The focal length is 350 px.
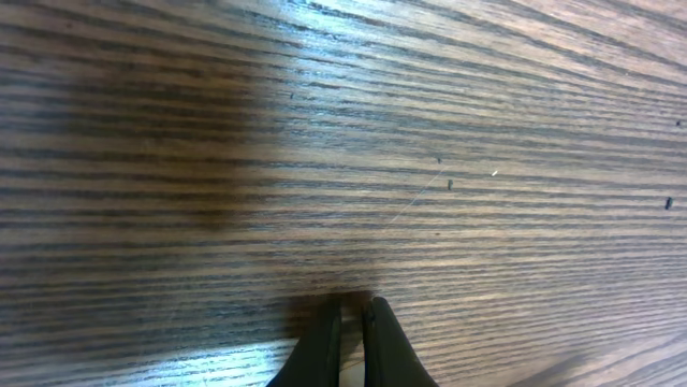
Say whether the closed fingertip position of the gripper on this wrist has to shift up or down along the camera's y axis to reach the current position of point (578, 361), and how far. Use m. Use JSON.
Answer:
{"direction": "down", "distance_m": 0.037}

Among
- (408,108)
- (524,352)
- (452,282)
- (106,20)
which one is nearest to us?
(106,20)

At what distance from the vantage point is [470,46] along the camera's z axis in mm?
83

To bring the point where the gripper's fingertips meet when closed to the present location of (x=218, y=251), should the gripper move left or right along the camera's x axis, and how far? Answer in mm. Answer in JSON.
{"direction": "left", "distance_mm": 28}

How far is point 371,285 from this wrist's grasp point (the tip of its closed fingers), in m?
0.012

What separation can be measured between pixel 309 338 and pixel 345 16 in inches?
2.65

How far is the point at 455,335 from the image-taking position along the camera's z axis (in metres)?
0.115

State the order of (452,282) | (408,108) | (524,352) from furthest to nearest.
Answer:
(524,352), (452,282), (408,108)

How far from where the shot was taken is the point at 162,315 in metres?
0.081

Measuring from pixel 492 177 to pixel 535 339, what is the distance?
2.90 inches

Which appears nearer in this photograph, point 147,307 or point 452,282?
point 147,307

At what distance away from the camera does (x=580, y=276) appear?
12.6cm

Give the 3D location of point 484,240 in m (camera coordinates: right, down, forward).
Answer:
(0.042, 0.014, 0.105)

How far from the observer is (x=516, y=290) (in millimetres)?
118

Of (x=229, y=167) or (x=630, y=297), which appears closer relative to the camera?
(x=229, y=167)

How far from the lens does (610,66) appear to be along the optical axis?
9.9 centimetres

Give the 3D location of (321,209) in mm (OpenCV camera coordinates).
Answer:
(-6, 4, 85)

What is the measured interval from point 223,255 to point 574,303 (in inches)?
5.05

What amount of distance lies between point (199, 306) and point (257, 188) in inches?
1.28

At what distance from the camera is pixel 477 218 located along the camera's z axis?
10.1 cm

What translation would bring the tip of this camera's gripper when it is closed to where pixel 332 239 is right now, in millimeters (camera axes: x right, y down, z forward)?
(-2, -22, -7)

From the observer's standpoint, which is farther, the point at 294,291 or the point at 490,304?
the point at 490,304

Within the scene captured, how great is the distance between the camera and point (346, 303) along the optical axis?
0.097m

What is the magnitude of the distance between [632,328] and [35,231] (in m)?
0.210

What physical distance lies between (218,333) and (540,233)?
101mm

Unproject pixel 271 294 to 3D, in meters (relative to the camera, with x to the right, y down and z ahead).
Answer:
(-0.019, 0.025, 0.088)

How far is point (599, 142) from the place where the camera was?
10.7cm
